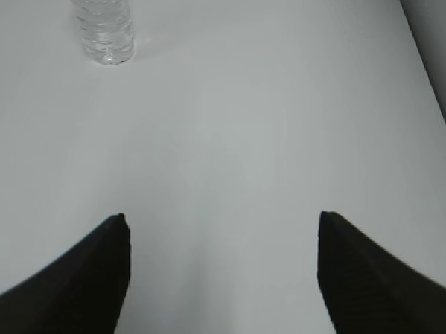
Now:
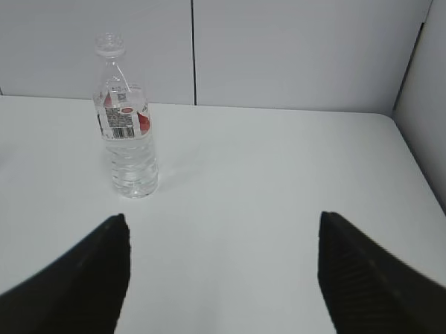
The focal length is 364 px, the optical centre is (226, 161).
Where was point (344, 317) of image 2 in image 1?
on the gripper
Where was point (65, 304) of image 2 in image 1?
on the gripper
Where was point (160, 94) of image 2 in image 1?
out of view
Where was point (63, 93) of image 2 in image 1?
out of view
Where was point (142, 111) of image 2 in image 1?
out of view
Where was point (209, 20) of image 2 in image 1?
out of view
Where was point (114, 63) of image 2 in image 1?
out of view
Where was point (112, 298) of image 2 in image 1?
on the gripper
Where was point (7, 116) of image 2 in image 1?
out of view
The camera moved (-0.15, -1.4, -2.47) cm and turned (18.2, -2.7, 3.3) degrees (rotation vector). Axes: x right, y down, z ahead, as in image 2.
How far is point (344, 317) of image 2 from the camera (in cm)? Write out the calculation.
Same point in image 1: it moves with the camera, so can't triangulate
Depth ~ 10.0 cm
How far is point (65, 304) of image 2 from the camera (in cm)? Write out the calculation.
Same point in image 1: it moves with the camera, so can't triangulate
Depth ~ 7.7 cm
